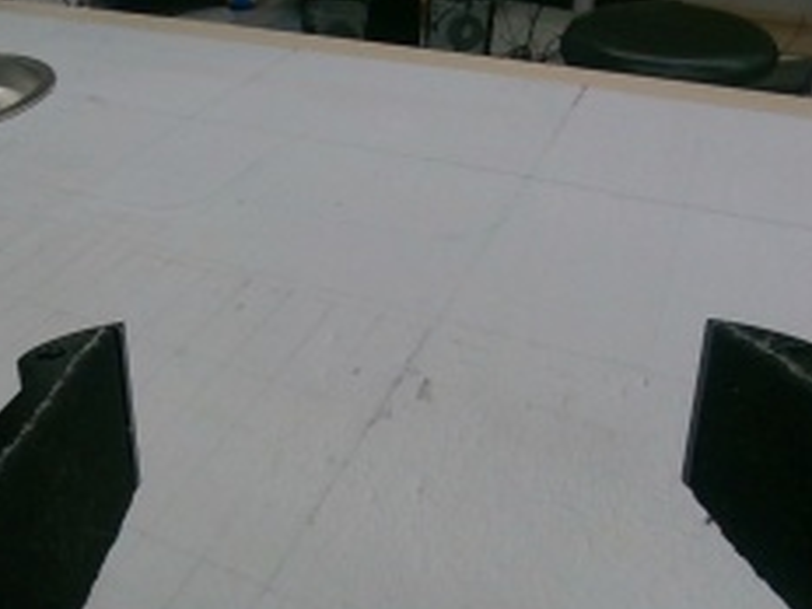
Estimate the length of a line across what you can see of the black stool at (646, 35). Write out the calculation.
Physical size ≈ 30.3 cm
Endpoints: (570, 25), (778, 54)
Apparent size = √((778 − 570)² + (54 − 25)²) = 210 px
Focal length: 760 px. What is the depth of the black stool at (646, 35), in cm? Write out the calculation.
Distance = focal length × physical size / apparent size = 760 × 30.3 / 210 = 109.7 cm
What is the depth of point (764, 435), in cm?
8.8
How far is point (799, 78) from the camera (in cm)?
146.1
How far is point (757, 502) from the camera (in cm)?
9.0
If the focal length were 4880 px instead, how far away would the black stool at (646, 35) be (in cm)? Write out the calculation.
Distance = focal length × physical size / apparent size = 4880 × 30.3 / 210 = 704.1 cm
